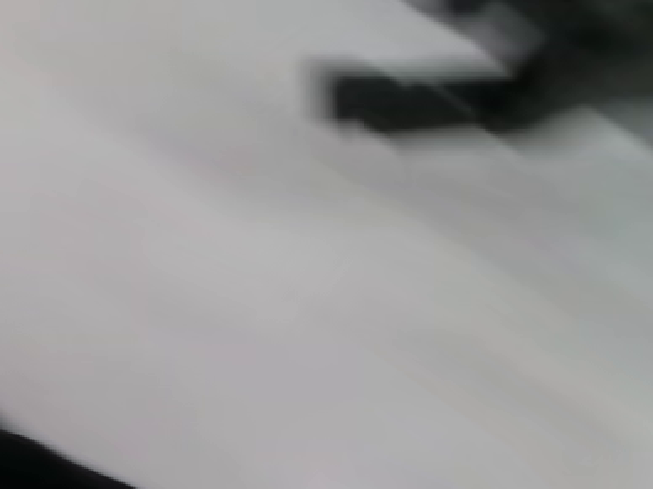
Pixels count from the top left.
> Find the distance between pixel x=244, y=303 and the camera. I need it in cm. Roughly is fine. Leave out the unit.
38
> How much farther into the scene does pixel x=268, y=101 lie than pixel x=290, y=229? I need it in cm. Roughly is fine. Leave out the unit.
6
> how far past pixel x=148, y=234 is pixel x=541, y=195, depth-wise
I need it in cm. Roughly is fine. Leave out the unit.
16
